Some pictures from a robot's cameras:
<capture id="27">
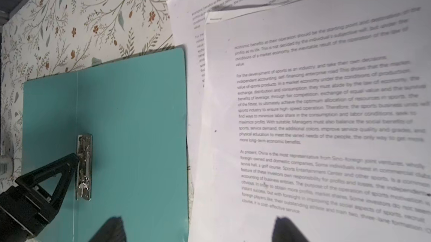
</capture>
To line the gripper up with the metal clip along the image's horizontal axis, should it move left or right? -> left
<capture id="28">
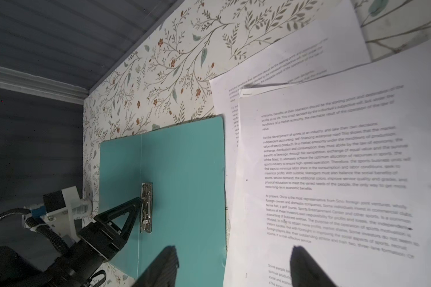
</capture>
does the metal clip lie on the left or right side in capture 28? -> left
